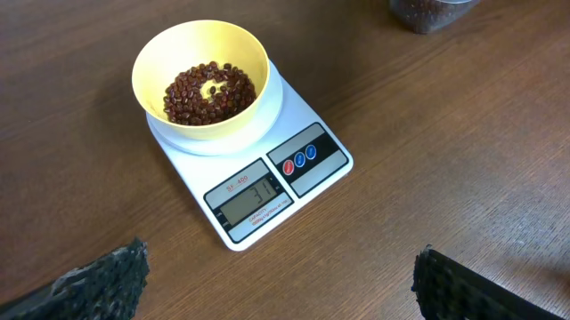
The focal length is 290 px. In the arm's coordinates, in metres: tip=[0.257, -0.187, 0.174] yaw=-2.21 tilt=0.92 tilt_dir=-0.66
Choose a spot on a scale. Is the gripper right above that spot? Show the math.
Scale: at (254, 173)
Spot straight below the gripper: (279, 288)
Error right in the picture: about -0.026 m
Error up in the picture: about 0.103 m
Picture right, in the arm's axes = (cos(yaw), sin(yaw)) = (cos(-2.21), sin(-2.21)) = (-0.597, -0.803)
Picture up, in the arm's axes = (-sin(yaw), cos(yaw)) = (0.803, -0.597)
Move = error right * picture right + error up * picture up = -0.026 * (-0.597, -0.803) + 0.103 * (0.803, -0.597) = (0.098, -0.041) m
Target = tip + move = (0.257, -0.187) + (0.098, -0.041) = (0.355, -0.228) m
Distance to move = sqrt(0.098^2 + (-0.041)^2) = 0.106 m
Lined up (within 0.02 m)? 0.106 >= 0.02, so no
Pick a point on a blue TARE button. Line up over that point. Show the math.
Blue TARE button: at (312, 150)
Spot straight below the gripper: (279, 288)
Error right in the picture: about 0.032 m
Error up in the picture: about 0.131 m
Picture right, in the arm's axes = (cos(yaw), sin(yaw)) = (cos(-2.21), sin(-2.21)) = (-0.597, -0.803)
Picture up, in the arm's axes = (-sin(yaw), cos(yaw)) = (0.803, -0.597)
Move = error right * picture right + error up * picture up = 0.032 * (-0.597, -0.803) + 0.131 * (0.803, -0.597) = (0.086, -0.104) m
Target = tip + move = (0.257, -0.187) + (0.086, -0.104) = (0.343, -0.291) m
Distance to move = sqrt(0.086^2 + (-0.104)^2) = 0.135 m
Lined up already (within 0.02 m)? 0.135 >= 0.02, so no
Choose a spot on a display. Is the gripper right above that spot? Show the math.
Display: at (260, 192)
Spot straight below the gripper: (279, 288)
Error right in the picture: about -0.019 m
Error up in the picture: about 0.086 m
Picture right, in the arm's axes = (cos(yaw), sin(yaw)) = (cos(-2.21), sin(-2.21)) = (-0.597, -0.803)
Picture up, in the arm's axes = (-sin(yaw), cos(yaw)) = (0.803, -0.597)
Move = error right * picture right + error up * picture up = -0.019 * (-0.597, -0.803) + 0.086 * (0.803, -0.597) = (0.080, -0.036) m
Target = tip + move = (0.257, -0.187) + (0.080, -0.036) = (0.337, -0.223) m
Distance to move = sqrt(0.080^2 + (-0.036)^2) = 0.088 m
Lined up (within 0.02 m)? 0.088 >= 0.02, so no
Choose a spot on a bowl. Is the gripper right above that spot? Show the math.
Bowl: at (200, 41)
Spot straight below the gripper: (279, 288)
Error right in the picture: about -0.082 m
Error up in the picture: about 0.224 m
Picture right, in the arm's axes = (cos(yaw), sin(yaw)) = (cos(-2.21), sin(-2.21)) = (-0.597, -0.803)
Picture up, in the arm's axes = (-sin(yaw), cos(yaw)) = (0.803, -0.597)
Move = error right * picture right + error up * picture up = -0.082 * (-0.597, -0.803) + 0.224 * (0.803, -0.597) = (0.229, -0.068) m
Target = tip + move = (0.257, -0.187) + (0.229, -0.068) = (0.486, -0.255) m
Distance to move = sqrt(0.229^2 + (-0.068)^2) = 0.239 m
Lined up (within 0.02 m)? 0.239 >= 0.02, so no
